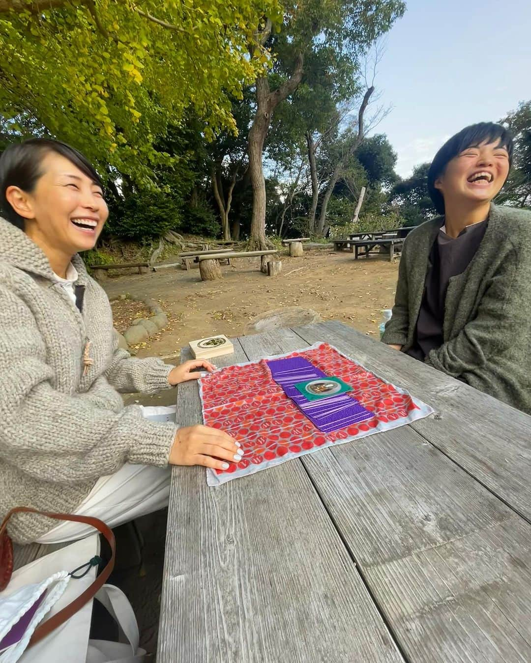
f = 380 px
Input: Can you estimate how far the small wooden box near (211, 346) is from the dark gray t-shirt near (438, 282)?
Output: 73.3 cm
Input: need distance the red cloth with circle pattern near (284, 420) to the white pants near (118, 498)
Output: 40.4 cm
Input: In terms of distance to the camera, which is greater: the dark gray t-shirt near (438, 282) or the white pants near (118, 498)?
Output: The dark gray t-shirt
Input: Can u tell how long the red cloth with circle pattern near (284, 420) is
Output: 49.4 cm
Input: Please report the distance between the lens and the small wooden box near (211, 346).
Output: 119.9 cm
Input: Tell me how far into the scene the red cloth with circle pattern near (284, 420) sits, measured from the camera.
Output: 80.5 cm
